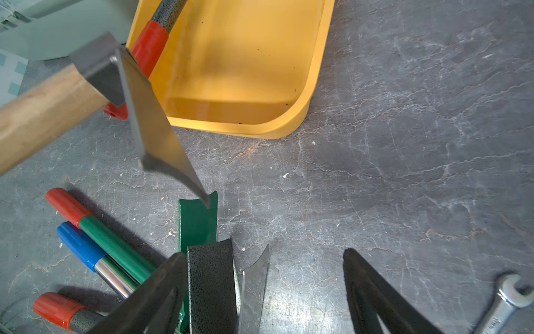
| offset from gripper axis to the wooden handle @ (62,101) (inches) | left 5.1 and up 2.6 |
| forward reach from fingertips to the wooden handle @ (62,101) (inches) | 2.3 |
